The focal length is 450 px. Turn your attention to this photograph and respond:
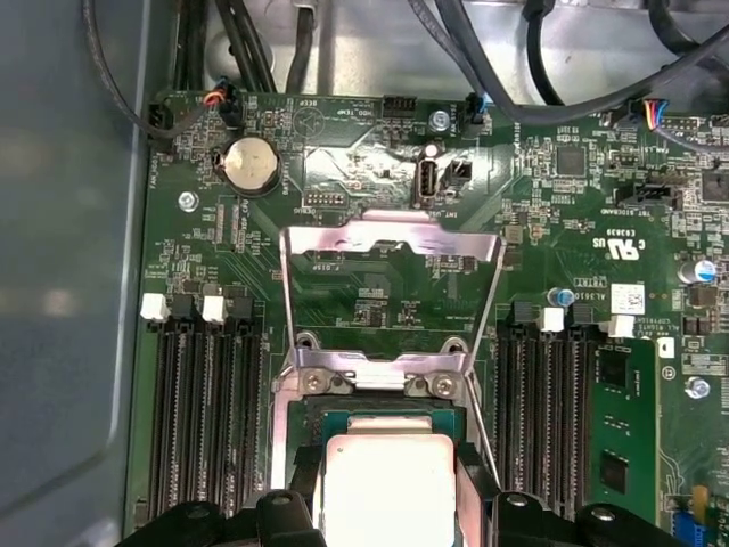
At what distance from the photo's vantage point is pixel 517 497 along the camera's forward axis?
10.7cm

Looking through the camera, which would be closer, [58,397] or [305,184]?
[58,397]

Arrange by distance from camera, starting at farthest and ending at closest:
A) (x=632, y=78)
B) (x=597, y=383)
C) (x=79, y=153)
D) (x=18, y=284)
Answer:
(x=632, y=78) > (x=597, y=383) > (x=79, y=153) > (x=18, y=284)

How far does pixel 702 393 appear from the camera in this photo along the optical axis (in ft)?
0.548

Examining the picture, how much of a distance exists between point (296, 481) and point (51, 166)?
10.8 cm

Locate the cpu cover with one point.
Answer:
(390, 239)

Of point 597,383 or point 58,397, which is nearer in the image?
point 58,397

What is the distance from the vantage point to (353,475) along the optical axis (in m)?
0.144

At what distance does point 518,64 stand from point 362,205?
3.69 inches

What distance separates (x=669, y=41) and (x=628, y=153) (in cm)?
4.2

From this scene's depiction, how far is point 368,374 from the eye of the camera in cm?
16.1

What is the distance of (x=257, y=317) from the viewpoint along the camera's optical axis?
16.7cm

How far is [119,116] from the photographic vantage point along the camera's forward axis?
153 millimetres

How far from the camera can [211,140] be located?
172mm

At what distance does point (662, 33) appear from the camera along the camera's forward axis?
168 millimetres

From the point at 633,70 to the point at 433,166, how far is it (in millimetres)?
109

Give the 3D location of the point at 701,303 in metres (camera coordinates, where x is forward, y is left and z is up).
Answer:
(0.170, -0.129, -0.010)

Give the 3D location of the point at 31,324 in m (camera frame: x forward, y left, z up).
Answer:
(0.116, 0.086, -0.012)
